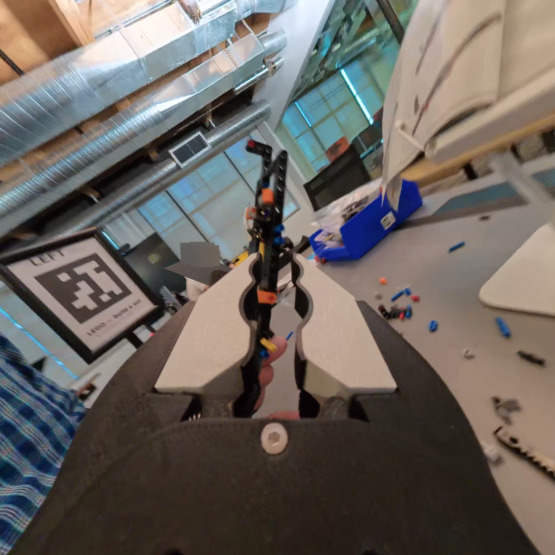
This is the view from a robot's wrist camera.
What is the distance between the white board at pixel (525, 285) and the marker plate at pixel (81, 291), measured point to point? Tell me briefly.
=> Looks like 0.86 m.
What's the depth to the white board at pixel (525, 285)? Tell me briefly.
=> Its depth is about 0.25 m.
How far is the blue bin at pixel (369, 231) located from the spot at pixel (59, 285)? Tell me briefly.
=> Straight line: 0.80 m.
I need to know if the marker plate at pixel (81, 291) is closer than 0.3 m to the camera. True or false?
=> False.
